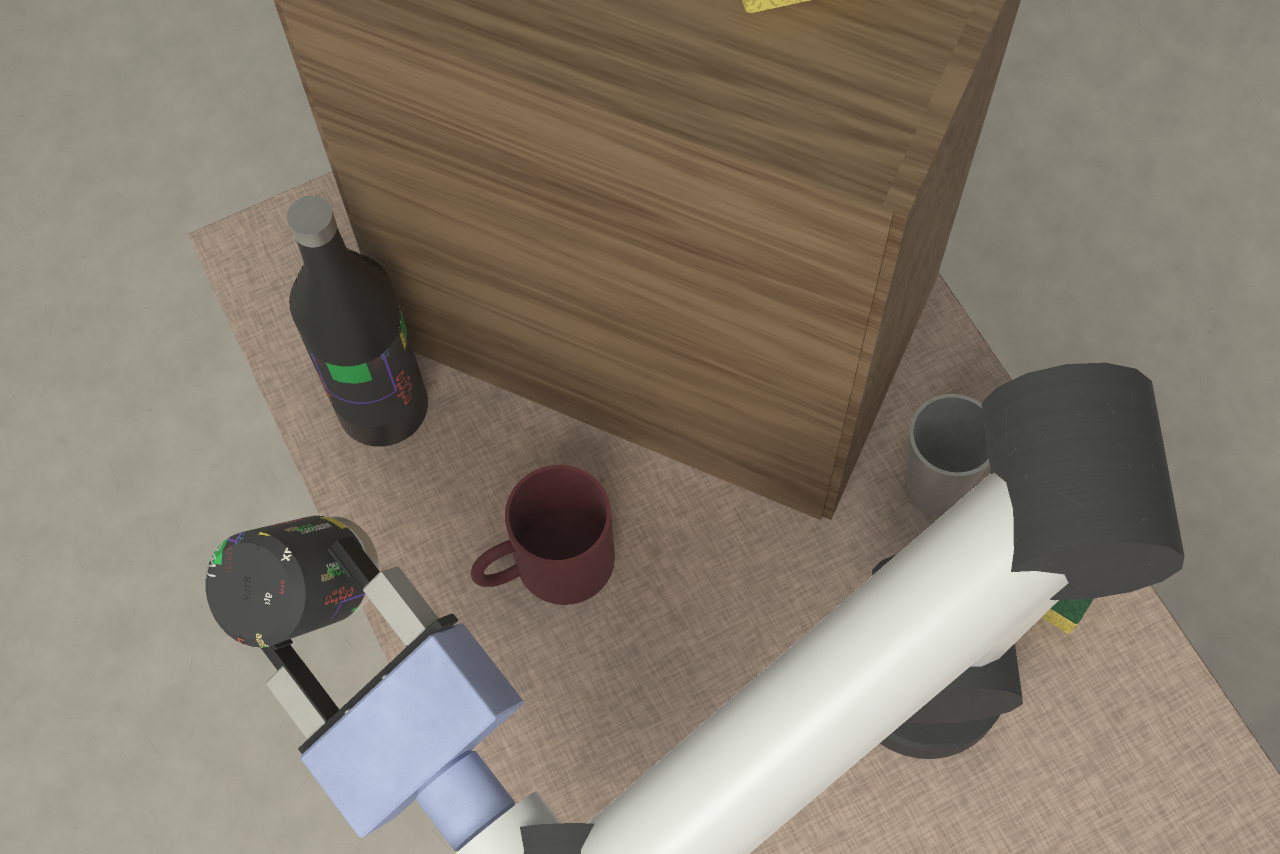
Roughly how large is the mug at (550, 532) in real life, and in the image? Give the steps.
True size ≈ 10.7 cm
Edge pixels: (536, 595), (567, 465)
Apparent size = √((567 − 536)² + (595 − 465)²) = 134 px
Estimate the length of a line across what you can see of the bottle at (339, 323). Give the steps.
True size ≈ 7.2 cm
Edge pixels: (301, 336), (397, 304)
Apparent size = √((397 − 301)² + (336 − 304)²) = 101 px
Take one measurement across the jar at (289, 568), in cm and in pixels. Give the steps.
True size ≈ 6.6 cm
Edge pixels: (274, 524), (310, 631)
Apparent size = √((310 − 274)² + (631 − 524)²) = 113 px
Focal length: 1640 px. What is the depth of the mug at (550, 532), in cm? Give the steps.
Depth = focal length × true size / apparent size = 1640 × 10.7 / 134 = 131.0 cm
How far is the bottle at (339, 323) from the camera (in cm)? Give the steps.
Depth = focal length × true size / apparent size = 1640 × 7.2 / 101 = 116.9 cm
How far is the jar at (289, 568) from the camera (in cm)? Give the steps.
Depth = focal length × true size / apparent size = 1640 × 6.6 / 113 = 95.8 cm
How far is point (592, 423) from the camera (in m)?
1.347
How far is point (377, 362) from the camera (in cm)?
122.0
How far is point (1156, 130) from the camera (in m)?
2.397
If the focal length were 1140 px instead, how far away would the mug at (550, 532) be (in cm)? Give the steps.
Depth = focal length × true size / apparent size = 1140 × 10.7 / 134 = 91.0 cm
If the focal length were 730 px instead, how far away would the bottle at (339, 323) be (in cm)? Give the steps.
Depth = focal length × true size / apparent size = 730 × 7.2 / 101 = 52.0 cm
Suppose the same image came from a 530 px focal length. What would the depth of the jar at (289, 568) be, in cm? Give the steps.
Depth = focal length × true size / apparent size = 530 × 6.6 / 113 = 31.0 cm
